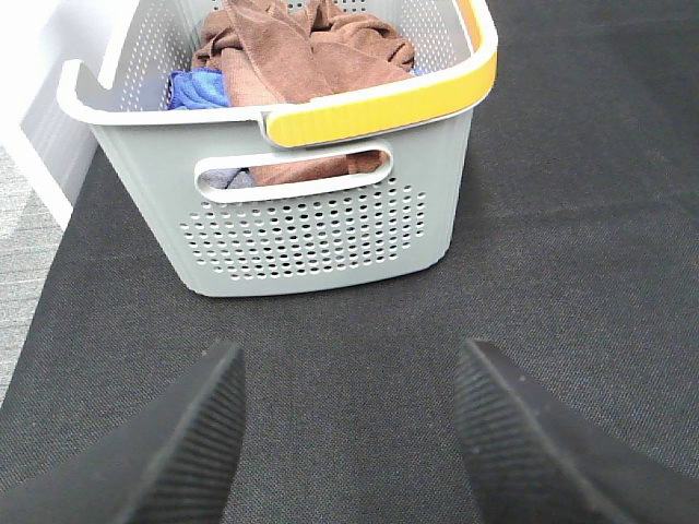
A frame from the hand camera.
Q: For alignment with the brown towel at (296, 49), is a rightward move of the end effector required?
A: no
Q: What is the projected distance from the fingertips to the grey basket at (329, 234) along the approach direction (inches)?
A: Estimated 10.1 inches.
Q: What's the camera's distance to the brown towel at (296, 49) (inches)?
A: Close to 20.0 inches.
